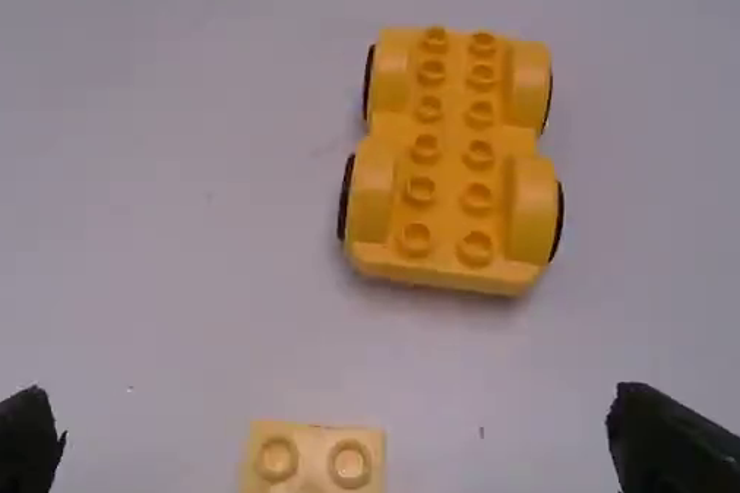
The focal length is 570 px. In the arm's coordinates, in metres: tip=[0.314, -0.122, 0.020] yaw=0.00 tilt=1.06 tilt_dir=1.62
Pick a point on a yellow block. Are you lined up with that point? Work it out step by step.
Yellow block: at (312, 479)
Going straight down, the gripper lands at: (352, 465)
Gap right in the picture ~ -0.009 m
Gap up in the picture ~ -0.003 m
Picture right, in the arm's axes = (cos(yaw), sin(yaw)) = (cos(0.00), sin(0.00)) = (1.000, 0.000)
Picture up, in the arm's axes = (-sin(yaw), cos(yaw)) = (0.000, 1.000)
Move = gap right * picture right + gap up * picture up = -0.009 * (1.000, 0.000) + (-0.003) * (0.000, 1.000) = (-0.009, -0.003) m
Goal = tip + move = (0.314, -0.122) + (-0.009, -0.003) = (0.305, -0.125) m
Distance to move = sqrt((-0.009)**2 + (-0.003)**2) = 0.009 m
Lined up (within 0.02 m)? 0.009 < 0.02, so yes
